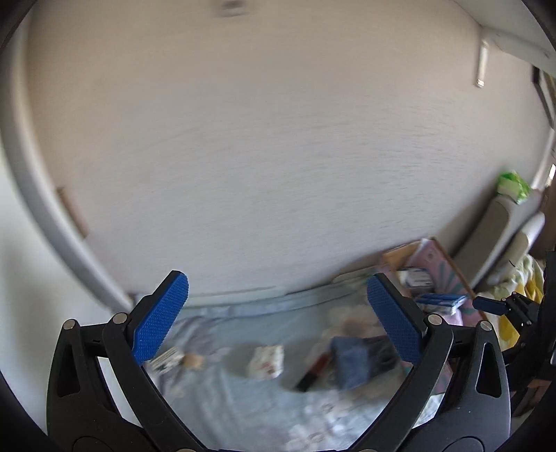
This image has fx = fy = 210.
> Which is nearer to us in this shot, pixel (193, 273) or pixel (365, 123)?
pixel (365, 123)
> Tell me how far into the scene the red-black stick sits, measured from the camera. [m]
0.319
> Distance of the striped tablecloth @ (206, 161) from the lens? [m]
not in this picture
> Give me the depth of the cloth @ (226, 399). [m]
0.275
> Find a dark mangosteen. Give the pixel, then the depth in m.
not in frame
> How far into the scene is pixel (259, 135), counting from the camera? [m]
0.209
